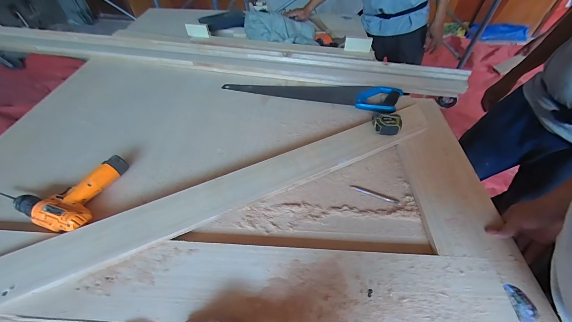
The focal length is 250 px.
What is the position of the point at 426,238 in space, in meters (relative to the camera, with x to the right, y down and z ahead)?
(0.308, 0.170, 0.544)

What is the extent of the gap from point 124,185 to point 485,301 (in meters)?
0.802

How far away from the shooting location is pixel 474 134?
3.170 feet

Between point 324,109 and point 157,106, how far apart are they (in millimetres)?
539

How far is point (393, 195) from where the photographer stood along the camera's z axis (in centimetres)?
61.5

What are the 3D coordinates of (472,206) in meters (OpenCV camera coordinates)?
(0.437, 0.106, 0.581)

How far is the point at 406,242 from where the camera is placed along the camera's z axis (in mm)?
540

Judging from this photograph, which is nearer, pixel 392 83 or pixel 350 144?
pixel 350 144

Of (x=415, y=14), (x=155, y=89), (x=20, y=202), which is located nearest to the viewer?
(x=20, y=202)

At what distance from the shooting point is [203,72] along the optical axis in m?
0.944

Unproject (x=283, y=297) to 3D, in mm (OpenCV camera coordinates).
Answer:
(-5, 247, 448)

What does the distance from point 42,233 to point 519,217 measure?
976 millimetres

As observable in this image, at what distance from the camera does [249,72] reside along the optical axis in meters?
0.938

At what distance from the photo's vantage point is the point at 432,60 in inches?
91.55

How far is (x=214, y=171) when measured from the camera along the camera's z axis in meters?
0.665

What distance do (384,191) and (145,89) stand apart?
833 millimetres

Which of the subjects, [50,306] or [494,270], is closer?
[50,306]

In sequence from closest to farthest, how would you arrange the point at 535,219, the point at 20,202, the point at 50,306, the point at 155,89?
the point at 50,306 → the point at 535,219 → the point at 20,202 → the point at 155,89

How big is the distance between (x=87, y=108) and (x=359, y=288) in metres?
0.903

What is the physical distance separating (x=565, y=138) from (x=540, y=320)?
0.592 m

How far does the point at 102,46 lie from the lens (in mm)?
1017

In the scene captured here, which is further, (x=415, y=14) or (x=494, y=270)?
(x=415, y=14)

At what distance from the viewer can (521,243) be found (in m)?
0.540
